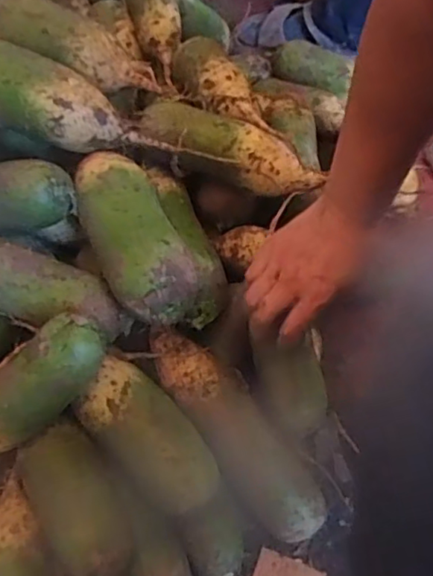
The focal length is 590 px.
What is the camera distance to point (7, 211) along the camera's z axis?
53.5cm

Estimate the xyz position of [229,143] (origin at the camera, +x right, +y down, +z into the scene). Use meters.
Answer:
(0.013, -0.143, 0.589)

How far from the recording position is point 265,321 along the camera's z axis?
48.2 cm

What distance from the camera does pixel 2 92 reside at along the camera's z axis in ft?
1.76

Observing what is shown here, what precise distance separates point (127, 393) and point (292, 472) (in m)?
0.17

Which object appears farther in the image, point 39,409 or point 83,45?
point 83,45

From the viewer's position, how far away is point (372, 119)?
1.284ft

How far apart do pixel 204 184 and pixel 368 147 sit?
0.26 meters

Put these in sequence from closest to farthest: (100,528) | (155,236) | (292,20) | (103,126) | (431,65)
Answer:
(431,65) → (100,528) → (155,236) → (103,126) → (292,20)

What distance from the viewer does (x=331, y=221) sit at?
0.47 metres

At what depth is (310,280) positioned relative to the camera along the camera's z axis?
1.531ft

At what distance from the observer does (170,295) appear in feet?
1.54

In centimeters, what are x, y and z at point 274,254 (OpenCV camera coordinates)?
(4.9, -2.8, 49.3)

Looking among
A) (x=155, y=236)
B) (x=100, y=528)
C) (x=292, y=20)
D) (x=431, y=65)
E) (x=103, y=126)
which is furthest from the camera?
(x=292, y=20)

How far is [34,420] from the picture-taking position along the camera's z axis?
0.48 meters

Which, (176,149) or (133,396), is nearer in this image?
(133,396)

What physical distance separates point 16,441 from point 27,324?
0.367 ft

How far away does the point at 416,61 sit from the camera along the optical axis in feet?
1.17

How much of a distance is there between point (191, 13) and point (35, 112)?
0.35 m

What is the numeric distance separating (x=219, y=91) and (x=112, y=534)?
0.44 meters

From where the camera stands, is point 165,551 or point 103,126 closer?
point 165,551

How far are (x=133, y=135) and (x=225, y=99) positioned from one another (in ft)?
0.36

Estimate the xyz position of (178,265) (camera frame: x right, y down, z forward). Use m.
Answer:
(-0.030, -0.018, 0.476)
